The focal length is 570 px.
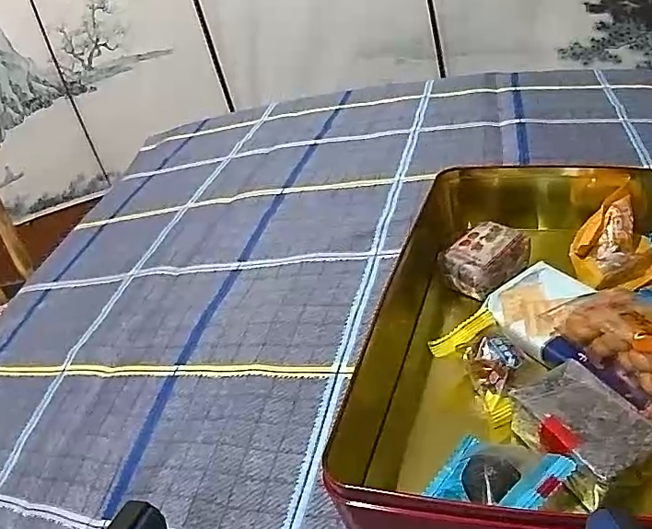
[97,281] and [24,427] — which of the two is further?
[97,281]

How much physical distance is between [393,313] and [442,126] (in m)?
0.332

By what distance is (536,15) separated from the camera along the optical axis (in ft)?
3.382

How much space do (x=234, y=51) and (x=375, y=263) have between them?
102.0 centimetres

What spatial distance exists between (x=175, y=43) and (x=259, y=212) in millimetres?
958

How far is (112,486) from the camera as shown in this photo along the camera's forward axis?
270 millimetres

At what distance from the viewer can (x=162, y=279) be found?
434mm

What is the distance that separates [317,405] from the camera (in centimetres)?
28.3

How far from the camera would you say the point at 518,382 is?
25.1 cm

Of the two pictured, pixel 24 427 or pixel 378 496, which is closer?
pixel 378 496

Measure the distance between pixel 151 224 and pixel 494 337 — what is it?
37.5 centimetres

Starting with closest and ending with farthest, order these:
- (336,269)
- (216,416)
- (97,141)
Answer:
1. (216,416)
2. (336,269)
3. (97,141)

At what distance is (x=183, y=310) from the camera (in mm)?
388

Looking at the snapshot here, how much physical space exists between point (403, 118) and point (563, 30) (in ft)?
2.244

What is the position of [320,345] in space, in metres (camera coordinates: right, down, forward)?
(-0.004, 0.046, 0.321)

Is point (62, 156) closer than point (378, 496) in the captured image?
No

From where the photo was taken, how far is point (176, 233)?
0.495 meters

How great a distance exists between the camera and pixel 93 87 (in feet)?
4.540

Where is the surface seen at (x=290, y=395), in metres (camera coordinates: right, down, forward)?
(-0.019, 0.068, 0.293)

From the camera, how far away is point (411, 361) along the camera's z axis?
286 mm

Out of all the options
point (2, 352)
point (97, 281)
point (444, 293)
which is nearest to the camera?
point (444, 293)

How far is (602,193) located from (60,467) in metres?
0.367

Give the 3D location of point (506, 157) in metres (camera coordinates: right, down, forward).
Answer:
(0.150, -0.093, 0.456)
